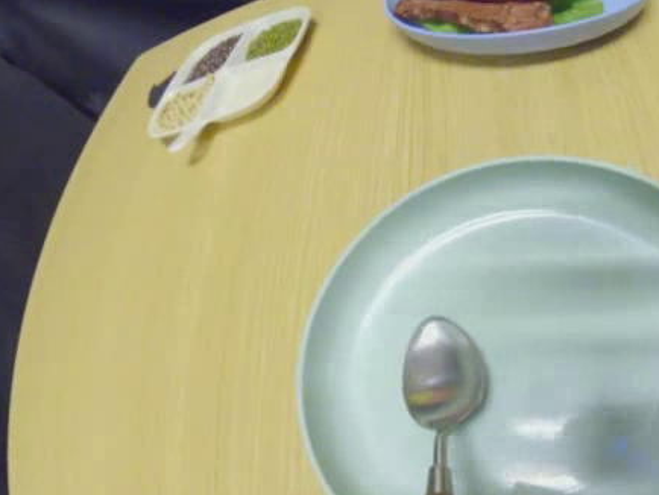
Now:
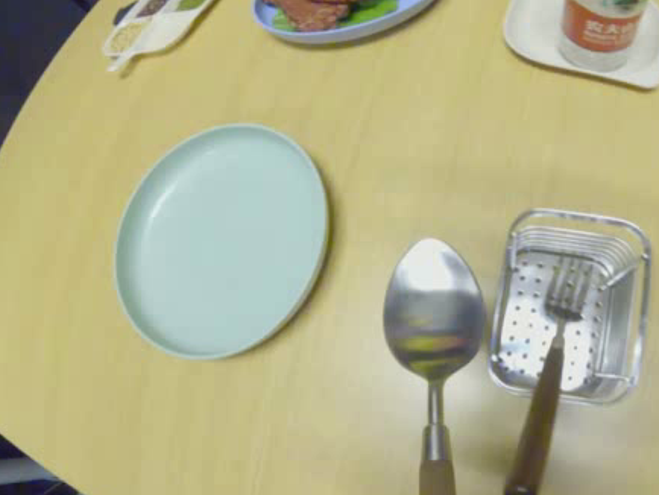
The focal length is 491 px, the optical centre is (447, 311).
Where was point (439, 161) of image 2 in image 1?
out of view
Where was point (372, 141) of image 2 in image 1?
out of view
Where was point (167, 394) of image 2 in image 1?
out of view
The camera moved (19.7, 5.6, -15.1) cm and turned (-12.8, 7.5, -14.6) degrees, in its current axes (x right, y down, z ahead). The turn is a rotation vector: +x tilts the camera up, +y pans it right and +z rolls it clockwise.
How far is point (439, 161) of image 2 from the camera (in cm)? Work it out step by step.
In image 1: out of view, so can't triangulate
Depth ≈ 35.7 cm
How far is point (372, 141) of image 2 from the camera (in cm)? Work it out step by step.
In image 1: out of view, so can't triangulate
Depth ≈ 36.8 cm
